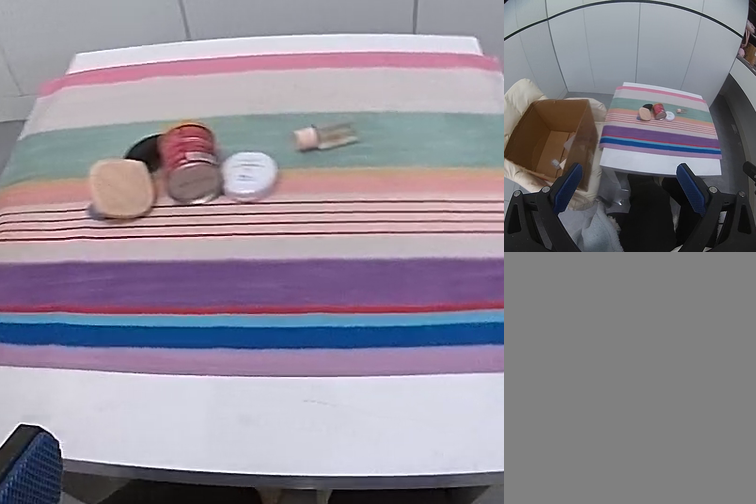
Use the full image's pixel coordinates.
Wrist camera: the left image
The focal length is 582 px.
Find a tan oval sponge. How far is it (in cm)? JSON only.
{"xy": [122, 189], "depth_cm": 54.4}
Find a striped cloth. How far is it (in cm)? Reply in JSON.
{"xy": [264, 296], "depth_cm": 49.6}
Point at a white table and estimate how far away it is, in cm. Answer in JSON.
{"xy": [247, 418], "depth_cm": 43.8}
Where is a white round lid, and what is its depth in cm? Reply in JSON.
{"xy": [249, 174], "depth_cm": 55.6}
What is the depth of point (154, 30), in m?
1.137
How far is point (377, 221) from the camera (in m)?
0.533
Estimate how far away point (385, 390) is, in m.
0.443
